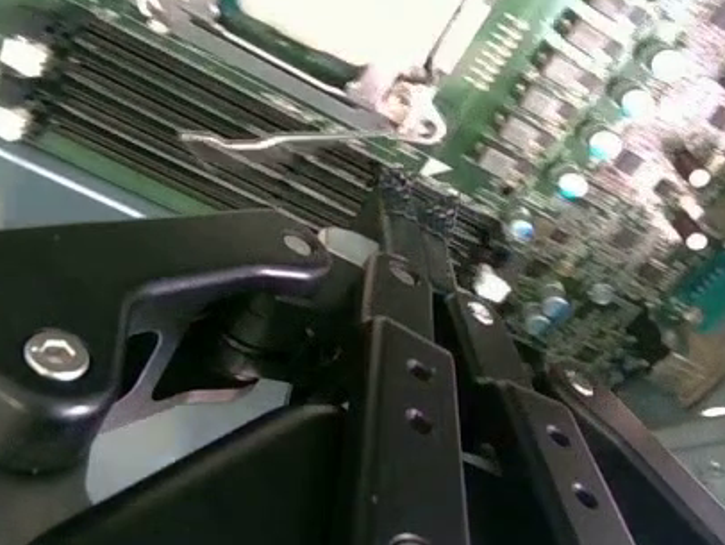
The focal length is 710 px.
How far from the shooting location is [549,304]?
23.3 centimetres

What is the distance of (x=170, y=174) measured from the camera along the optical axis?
0.214m

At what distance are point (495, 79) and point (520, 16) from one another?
0.018 metres

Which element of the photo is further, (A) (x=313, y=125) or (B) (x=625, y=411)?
(A) (x=313, y=125)

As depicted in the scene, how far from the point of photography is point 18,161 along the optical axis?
0.674 feet

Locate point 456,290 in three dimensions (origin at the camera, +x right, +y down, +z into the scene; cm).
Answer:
(1.7, 0.3, 13.0)

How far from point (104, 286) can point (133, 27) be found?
0.436ft

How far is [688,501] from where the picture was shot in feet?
0.323

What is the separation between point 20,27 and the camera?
17.6 centimetres

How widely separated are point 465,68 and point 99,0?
10.1cm

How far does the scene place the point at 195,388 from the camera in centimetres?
10.3

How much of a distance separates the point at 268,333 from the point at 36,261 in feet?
0.122

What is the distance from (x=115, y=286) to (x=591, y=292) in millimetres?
189

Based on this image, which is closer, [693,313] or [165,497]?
[165,497]

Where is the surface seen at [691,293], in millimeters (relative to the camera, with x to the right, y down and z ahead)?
(108, 7, 235)

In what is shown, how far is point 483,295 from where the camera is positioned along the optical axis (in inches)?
8.57

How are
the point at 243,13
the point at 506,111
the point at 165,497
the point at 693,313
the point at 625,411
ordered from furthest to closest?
the point at 693,313 → the point at 506,111 → the point at 243,13 → the point at 625,411 → the point at 165,497

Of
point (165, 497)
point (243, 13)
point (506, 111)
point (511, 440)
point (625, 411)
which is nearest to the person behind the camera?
point (165, 497)

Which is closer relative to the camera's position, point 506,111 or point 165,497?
point 165,497

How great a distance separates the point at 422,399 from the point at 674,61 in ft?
0.480

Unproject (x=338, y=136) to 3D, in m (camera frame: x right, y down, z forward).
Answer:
(-0.007, -0.040, 0.209)

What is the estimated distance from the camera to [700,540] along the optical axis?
9.3 centimetres

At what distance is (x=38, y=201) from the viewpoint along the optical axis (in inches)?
7.81
